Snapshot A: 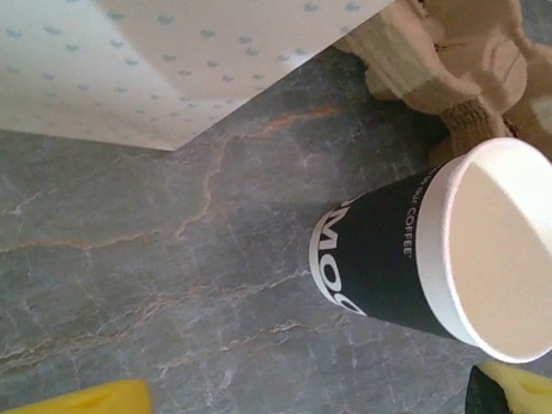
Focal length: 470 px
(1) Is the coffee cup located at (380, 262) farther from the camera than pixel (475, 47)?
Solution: no
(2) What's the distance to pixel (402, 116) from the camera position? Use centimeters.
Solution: 30.8 cm
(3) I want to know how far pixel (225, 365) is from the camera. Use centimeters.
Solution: 23.1 cm
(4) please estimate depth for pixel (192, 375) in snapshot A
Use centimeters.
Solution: 22.3 cm
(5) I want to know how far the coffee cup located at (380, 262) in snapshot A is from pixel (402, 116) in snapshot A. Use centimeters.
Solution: 14.5 cm
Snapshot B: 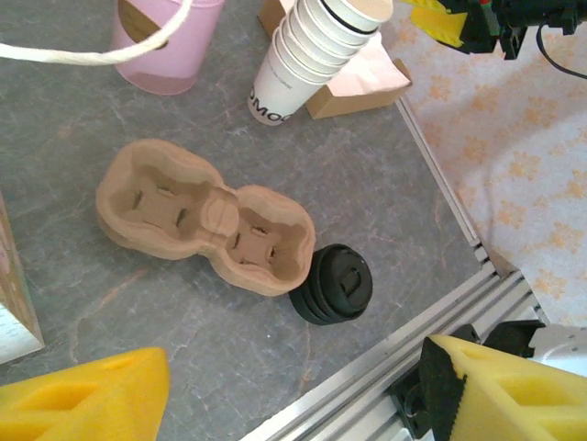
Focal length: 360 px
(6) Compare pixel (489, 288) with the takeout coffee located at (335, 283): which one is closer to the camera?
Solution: the takeout coffee located at (335, 283)
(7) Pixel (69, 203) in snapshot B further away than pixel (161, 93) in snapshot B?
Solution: no
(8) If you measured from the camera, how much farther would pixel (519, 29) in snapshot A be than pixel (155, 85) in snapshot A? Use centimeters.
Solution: 12.6 cm
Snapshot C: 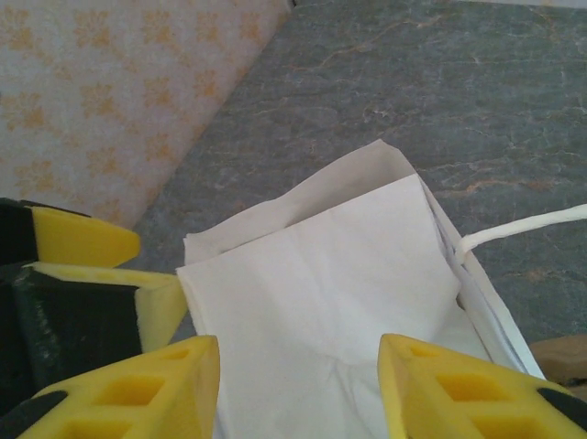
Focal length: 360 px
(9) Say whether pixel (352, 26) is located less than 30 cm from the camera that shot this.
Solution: no
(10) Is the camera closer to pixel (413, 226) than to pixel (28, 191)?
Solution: yes
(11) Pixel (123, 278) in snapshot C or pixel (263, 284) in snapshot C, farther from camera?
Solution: pixel (263, 284) in snapshot C
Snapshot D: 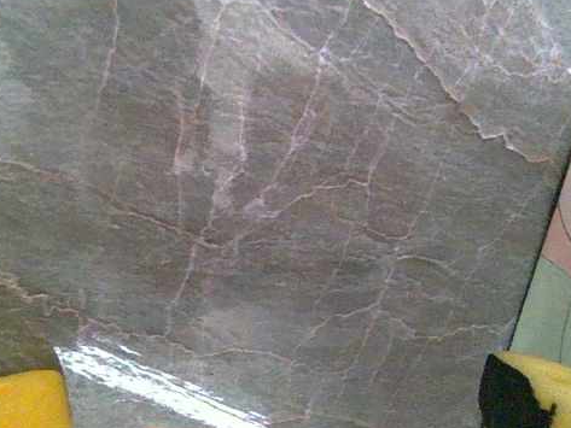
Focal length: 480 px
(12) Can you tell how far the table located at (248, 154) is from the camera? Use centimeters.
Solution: 9.0 cm
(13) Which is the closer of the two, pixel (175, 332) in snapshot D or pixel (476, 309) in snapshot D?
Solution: pixel (175, 332) in snapshot D
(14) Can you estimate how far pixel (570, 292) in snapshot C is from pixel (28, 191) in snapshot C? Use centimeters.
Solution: 66.6 cm
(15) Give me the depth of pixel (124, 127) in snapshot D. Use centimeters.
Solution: 8.1 cm
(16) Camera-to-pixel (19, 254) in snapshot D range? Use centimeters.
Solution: 8.2 cm
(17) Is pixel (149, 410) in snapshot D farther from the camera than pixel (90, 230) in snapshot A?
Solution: no
